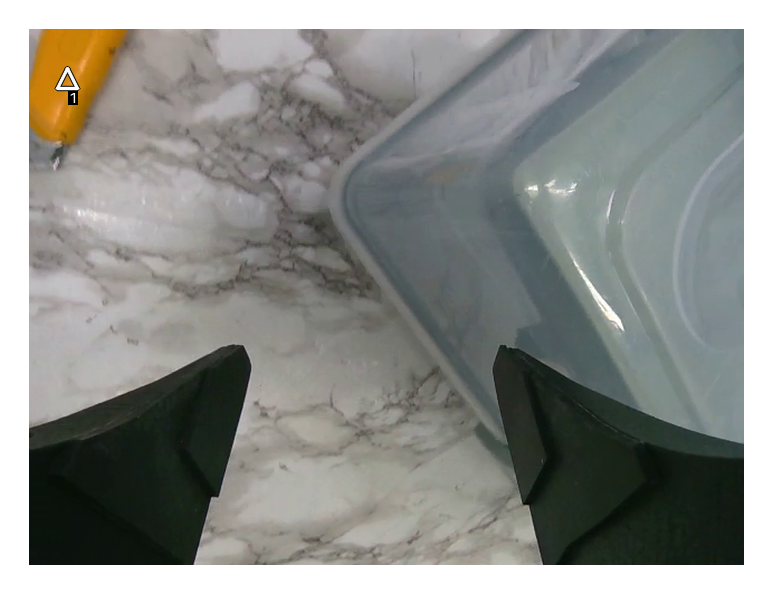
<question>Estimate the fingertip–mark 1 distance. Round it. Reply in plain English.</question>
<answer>Distance is 22 centimeters.</answer>
